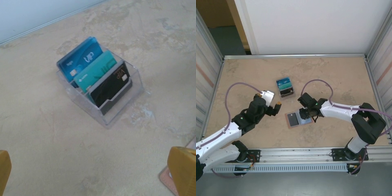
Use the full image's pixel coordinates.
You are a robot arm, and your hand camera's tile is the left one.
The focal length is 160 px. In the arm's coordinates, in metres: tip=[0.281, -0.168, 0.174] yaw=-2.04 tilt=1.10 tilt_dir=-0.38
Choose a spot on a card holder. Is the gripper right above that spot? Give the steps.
Card holder: at (116, 98)
Spot straight below the gripper: (106, 188)
Gap right in the picture ≈ 0.028 m
Gap up in the picture ≈ 0.129 m
Picture right, in the arm's axes = (cos(yaw), sin(yaw)) = (cos(-2.04), sin(-2.04)) = (-0.452, -0.892)
Picture up, in the arm's axes = (-sin(yaw), cos(yaw)) = (0.892, -0.452)
Move = gap right · picture right + gap up · picture up = 0.028 · (-0.452, -0.892) + 0.129 · (0.892, -0.452) = (0.102, -0.083) m
Target = tip + move = (0.281, -0.168) + (0.102, -0.083) = (0.383, -0.251) m
Length of the move = √(0.102² + (-0.083)²) = 0.132 m
Lined up (within 0.02 m)? 0.132 ≥ 0.02, so no
